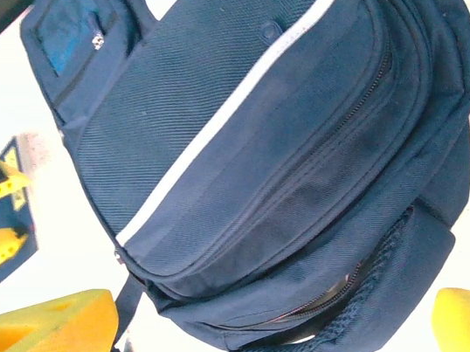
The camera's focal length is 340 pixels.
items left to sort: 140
find the forward offset of the backpack at pixel (249, 141) from the fingertips along the gripper's axis Along the tool axis, the backpack at pixel (249, 141) sits beyond the tool tip by 12 centimetres.
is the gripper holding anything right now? no, nothing between its fingers
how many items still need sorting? there are 140 items left to sort.
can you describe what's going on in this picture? a navy blue backpack with white trim and zippers lies on a white surface, filling most of the view. orange-yellow gripper fingers poke in at the bottom corners. at the left edge there's a bit of something dark blue with yellow parts.
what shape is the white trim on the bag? a long, thin strip
